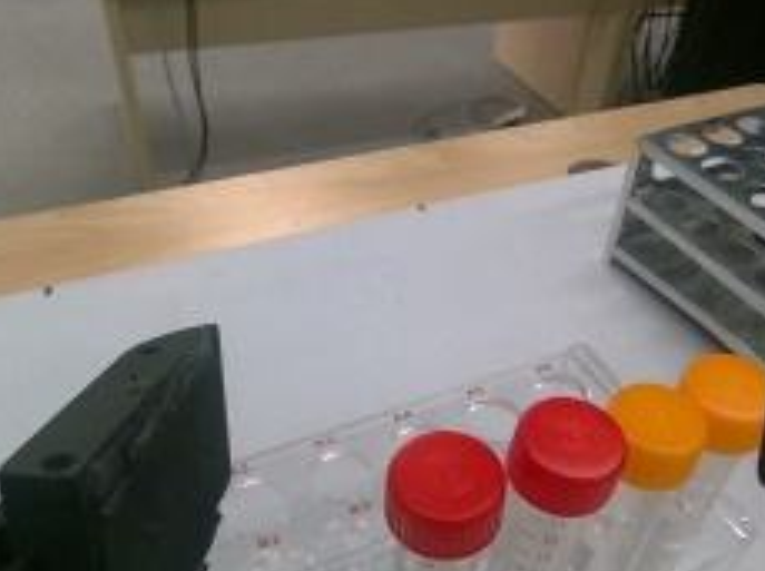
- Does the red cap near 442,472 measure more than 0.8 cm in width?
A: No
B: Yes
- B: Yes
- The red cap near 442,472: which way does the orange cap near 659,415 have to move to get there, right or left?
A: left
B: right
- A: left
